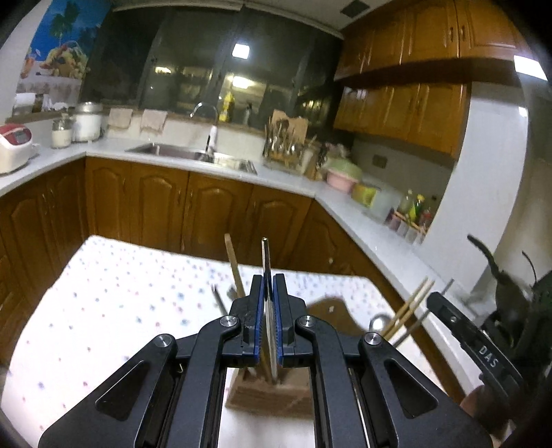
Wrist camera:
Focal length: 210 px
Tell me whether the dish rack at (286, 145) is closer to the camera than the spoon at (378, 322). No
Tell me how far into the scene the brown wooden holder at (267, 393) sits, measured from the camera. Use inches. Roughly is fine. Around 6 inches
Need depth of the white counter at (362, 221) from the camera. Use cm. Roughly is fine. Around 95 centimetres
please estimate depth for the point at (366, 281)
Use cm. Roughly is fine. Around 57 centimetres
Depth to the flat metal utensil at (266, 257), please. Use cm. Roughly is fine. Around 13 centimetres
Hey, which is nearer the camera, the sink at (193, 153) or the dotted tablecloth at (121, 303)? The dotted tablecloth
